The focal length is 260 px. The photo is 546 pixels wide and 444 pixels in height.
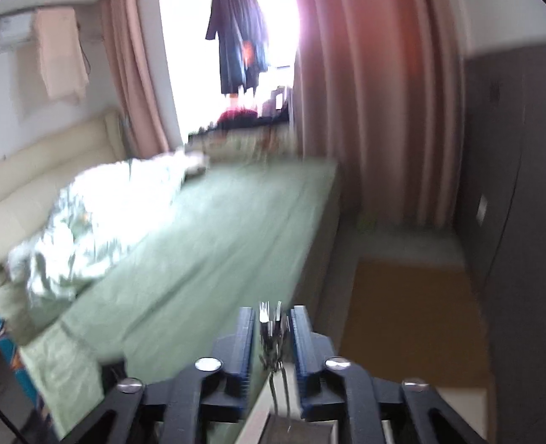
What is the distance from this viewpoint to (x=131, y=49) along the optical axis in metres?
1.512

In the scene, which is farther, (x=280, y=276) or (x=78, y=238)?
(x=78, y=238)

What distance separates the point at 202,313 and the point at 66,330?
477mm

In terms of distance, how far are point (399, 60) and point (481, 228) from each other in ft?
3.177

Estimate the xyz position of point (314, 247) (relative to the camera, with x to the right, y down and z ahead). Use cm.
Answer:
(13.6, 8.2, 84.8)

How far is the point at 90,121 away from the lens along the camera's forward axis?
5.773 feet

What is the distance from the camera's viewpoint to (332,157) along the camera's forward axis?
1571 mm

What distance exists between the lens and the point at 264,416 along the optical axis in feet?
1.155

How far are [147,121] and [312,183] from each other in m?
1.454

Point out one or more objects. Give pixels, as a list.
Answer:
- chain (273,330)

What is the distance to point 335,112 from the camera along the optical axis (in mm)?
1407

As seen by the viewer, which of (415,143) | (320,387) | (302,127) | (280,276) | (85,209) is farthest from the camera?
(302,127)

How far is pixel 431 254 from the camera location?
1.327m

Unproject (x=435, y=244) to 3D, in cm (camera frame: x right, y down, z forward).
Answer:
(102.3, 11.6, 139.6)

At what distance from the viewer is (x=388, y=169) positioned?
4.623 feet

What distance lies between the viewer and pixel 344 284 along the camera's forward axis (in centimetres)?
124.0

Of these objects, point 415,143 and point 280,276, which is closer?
point 280,276

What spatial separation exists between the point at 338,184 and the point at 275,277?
89.2cm
